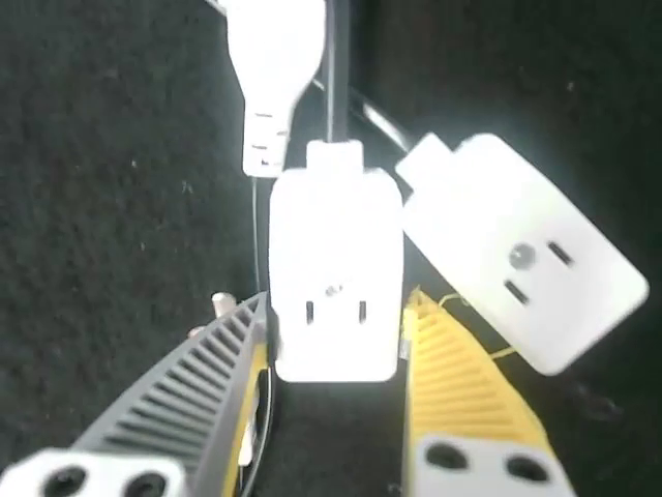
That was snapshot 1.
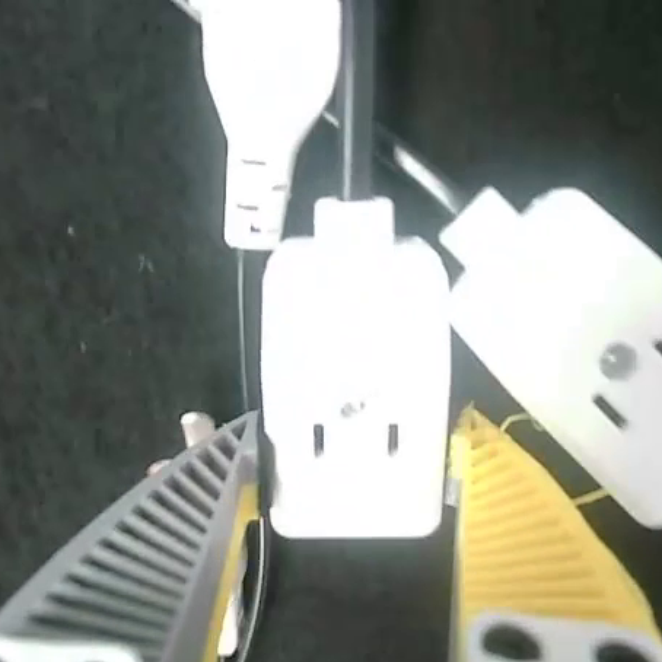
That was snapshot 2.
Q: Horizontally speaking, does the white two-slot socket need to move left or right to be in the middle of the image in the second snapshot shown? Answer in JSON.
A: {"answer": "left"}
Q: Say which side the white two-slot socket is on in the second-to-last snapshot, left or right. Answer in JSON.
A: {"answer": "right"}
